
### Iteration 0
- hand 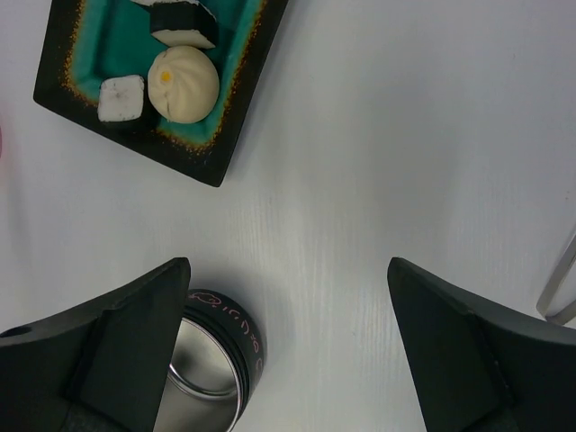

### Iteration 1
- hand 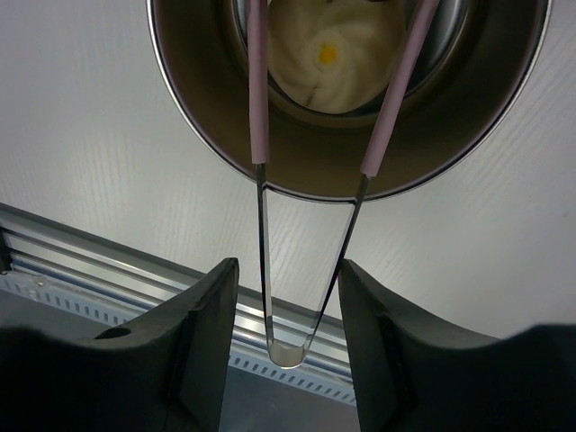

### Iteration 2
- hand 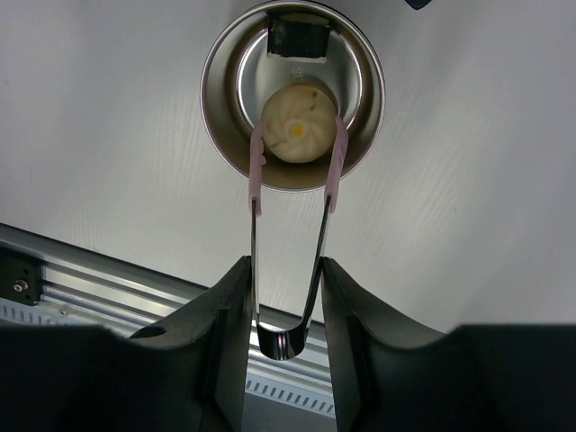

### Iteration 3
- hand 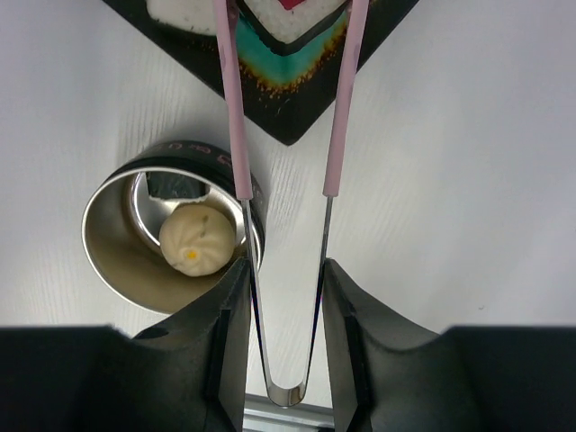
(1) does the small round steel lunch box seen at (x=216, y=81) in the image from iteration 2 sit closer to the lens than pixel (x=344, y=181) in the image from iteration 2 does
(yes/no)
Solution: yes
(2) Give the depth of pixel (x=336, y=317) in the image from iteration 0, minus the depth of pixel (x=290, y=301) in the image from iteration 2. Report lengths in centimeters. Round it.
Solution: -8 centimetres
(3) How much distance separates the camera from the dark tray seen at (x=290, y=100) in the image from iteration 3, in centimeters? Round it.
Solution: roughly 23 centimetres
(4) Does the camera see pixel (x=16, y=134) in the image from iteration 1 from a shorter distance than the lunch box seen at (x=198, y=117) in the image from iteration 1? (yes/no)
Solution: no
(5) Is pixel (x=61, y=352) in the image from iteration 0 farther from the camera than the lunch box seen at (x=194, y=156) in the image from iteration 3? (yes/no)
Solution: no
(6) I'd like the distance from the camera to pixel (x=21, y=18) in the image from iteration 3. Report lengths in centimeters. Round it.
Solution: roughly 22 centimetres
